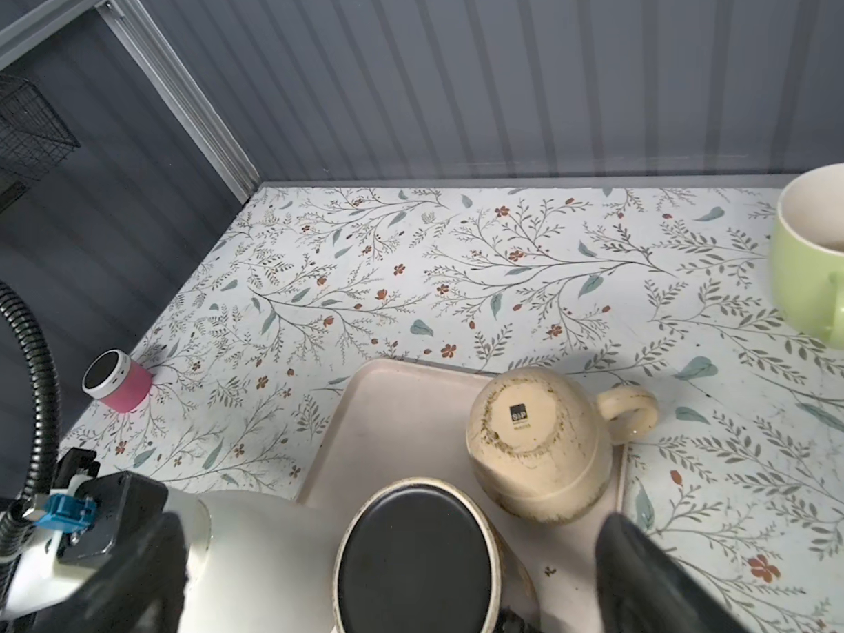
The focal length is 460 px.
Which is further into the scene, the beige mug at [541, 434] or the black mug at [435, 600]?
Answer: the beige mug
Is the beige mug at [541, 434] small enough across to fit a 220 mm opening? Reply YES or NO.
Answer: YES
